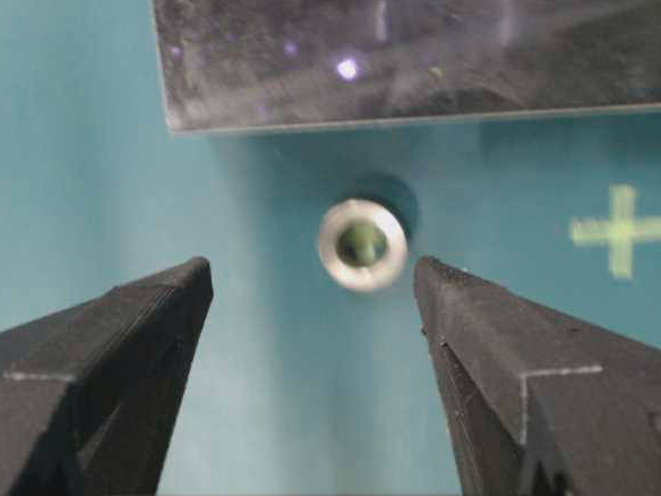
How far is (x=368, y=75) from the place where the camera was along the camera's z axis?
0.18 metres

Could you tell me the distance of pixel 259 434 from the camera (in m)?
0.24

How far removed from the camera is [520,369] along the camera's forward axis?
0.09 m

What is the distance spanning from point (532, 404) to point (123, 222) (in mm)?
163

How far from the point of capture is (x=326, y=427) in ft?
0.77

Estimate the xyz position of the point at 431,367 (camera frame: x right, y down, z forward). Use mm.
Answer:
(31, 37, 224)

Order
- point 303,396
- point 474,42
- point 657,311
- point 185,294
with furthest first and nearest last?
point 303,396
point 657,311
point 474,42
point 185,294

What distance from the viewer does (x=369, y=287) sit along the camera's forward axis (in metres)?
0.22

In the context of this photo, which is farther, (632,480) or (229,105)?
(229,105)

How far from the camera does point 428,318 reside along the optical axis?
14.1 centimetres

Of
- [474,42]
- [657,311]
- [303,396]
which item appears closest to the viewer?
[474,42]

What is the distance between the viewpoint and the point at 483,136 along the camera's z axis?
0.20 metres

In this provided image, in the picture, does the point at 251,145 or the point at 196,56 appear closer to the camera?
the point at 196,56

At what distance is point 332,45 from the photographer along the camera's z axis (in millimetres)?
176

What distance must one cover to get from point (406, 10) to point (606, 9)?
0.04 metres

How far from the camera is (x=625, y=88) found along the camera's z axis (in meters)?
0.17

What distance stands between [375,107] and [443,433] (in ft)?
0.36

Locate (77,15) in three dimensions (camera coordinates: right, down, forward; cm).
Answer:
(-7.2, -6.6, 20.7)

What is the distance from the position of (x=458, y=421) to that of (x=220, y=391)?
0.13m

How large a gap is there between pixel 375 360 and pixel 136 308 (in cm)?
12.2

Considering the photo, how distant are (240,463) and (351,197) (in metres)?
0.10

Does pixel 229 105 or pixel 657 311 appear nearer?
pixel 229 105

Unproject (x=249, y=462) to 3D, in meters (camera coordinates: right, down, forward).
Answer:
(-0.027, 0.072, 0.243)
